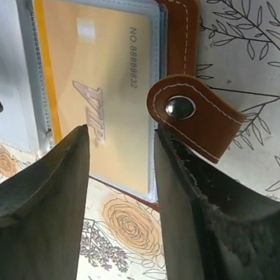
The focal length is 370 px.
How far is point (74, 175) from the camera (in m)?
0.10
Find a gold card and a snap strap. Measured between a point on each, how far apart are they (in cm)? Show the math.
Gold card: pixel (98, 85), depth: about 15.4 cm
Snap strap: pixel (195, 118), depth: about 13.4 cm
Gap in the image plane: about 3.8 cm
Depth gap = 15.4 - 13.4 = 2.0 cm
Total distance = sqrt(gap in the image plane^2 + depth gap^2) = sqrt(3.8^2 + 2.0^2) = 4.3 cm
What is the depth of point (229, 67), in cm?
12.8
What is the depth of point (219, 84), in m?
0.13
